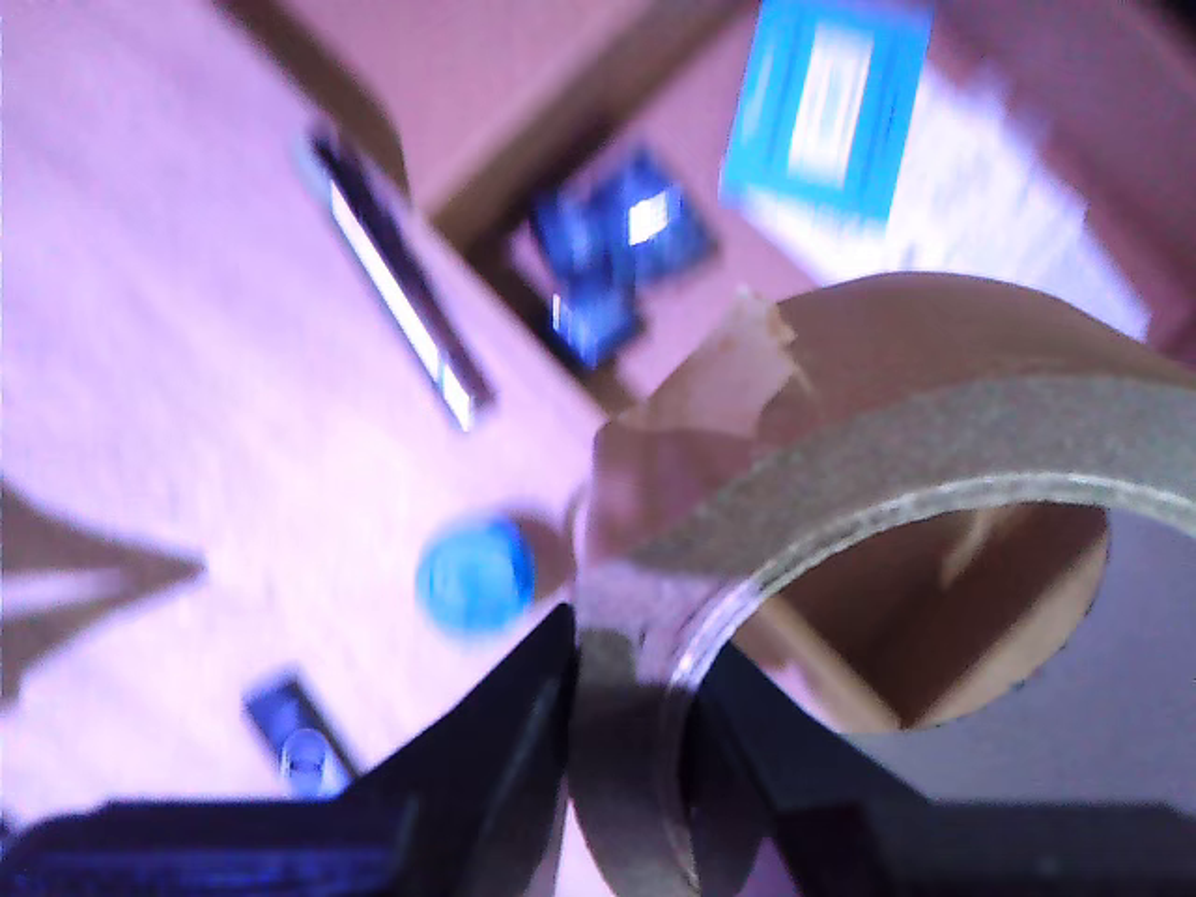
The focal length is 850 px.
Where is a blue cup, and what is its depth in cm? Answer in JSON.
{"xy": [471, 570], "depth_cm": 26.3}
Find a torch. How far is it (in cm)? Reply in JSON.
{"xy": [397, 281], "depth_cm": 29.7}
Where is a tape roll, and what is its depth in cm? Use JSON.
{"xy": [879, 507], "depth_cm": 9.3}
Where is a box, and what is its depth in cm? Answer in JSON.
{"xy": [563, 113], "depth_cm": 26.7}
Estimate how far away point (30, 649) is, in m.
0.297
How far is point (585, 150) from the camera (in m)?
0.308
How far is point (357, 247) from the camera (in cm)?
29.9
